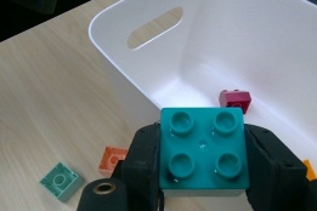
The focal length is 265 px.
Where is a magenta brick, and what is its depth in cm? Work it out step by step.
Location: (236, 99)
Edges: (220, 94), (249, 103)
Span in the image = sqrt((249 - 220)^2 + (103 - 94)^2) = 30 px
Actual span: about 4.0 cm
Depth = focal length * actual span / span in the image = 265 * 4.0 / 30 = 35.3 cm
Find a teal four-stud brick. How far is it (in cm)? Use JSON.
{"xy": [203, 152], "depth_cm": 9.5}
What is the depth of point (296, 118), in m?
0.334
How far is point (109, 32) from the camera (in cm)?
26.0
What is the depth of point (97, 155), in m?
0.329
